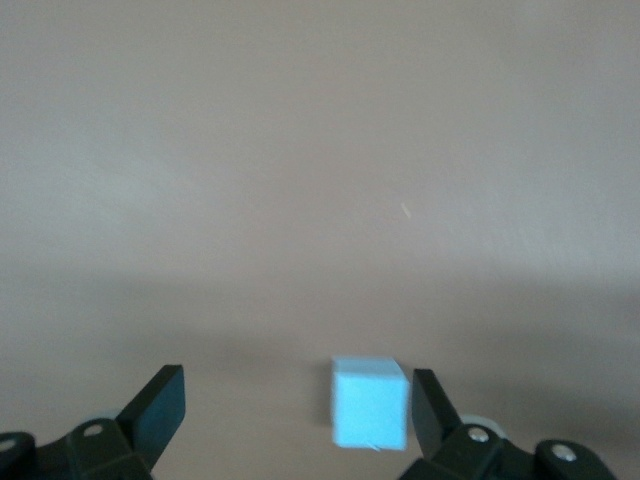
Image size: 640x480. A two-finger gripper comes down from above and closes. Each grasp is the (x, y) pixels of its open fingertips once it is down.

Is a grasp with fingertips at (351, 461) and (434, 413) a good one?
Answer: No

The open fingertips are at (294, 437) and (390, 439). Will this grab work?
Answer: No

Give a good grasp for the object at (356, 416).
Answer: [[323, 394], [411, 400]]

